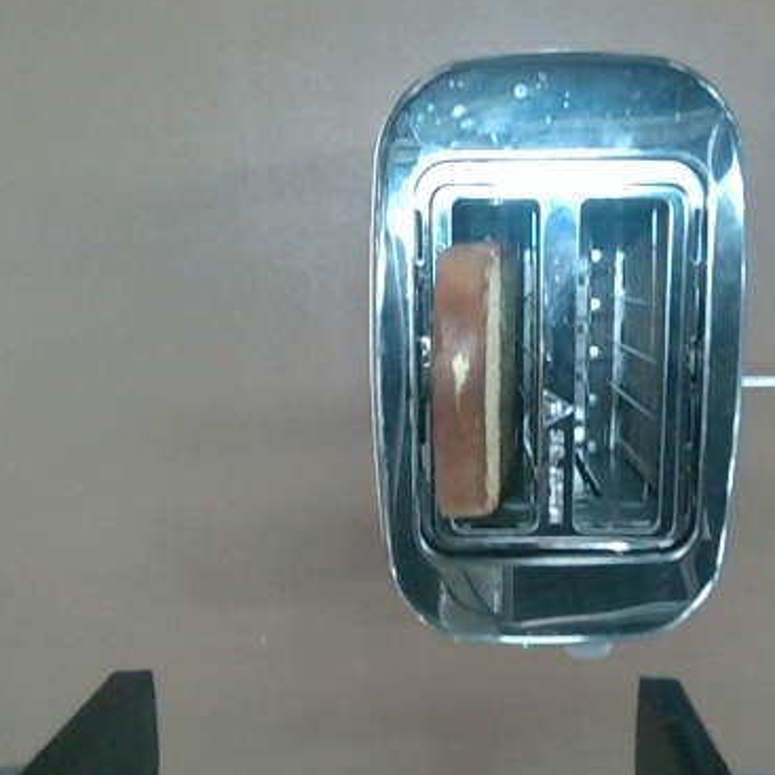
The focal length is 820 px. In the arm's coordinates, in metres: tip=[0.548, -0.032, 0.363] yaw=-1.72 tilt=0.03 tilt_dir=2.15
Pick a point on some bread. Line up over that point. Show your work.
Bread: pixel (476, 273)
Where the gripper would land: (434, 503)
Offset right in the image: about 0.015 m
Offset up in the image: about 0.085 m
Image right, in the arm's axes = (cos(yaw), sin(yaw)) = (cos(-1.72), sin(-1.72)) = (-0.149, -0.989)
Image up, in the arm's axes = (-sin(yaw), cos(yaw)) = (0.989, -0.149)
Move = offset right * image right + offset up * image up = 0.015 * (-0.149, -0.989) + 0.085 * (0.989, -0.149) = (0.082, -0.028) m
Goal = tip + move = (0.548, -0.032) + (0.082, -0.028) = (0.630, -0.060) m
Length of the move = sqrt(0.082^2 + (-0.028)^2) = 0.087 m
Lined up to begin with (within 0.02 m)? 0.087 >= 0.02, so no
